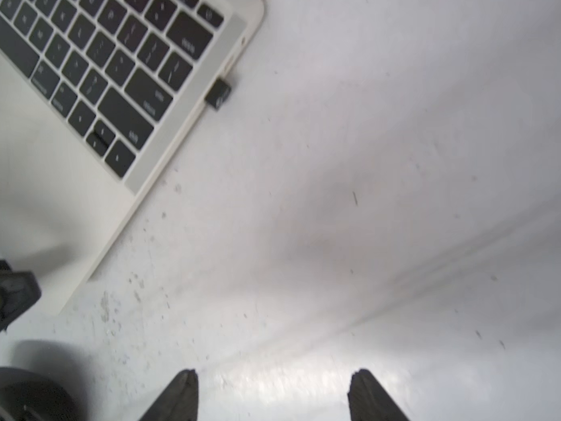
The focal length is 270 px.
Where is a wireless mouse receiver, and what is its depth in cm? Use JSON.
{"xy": [218, 93], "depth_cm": 14.8}
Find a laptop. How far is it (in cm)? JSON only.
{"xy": [36, 164], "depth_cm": 18.9}
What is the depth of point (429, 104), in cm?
12.2
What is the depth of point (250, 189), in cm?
14.9
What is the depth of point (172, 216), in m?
0.164
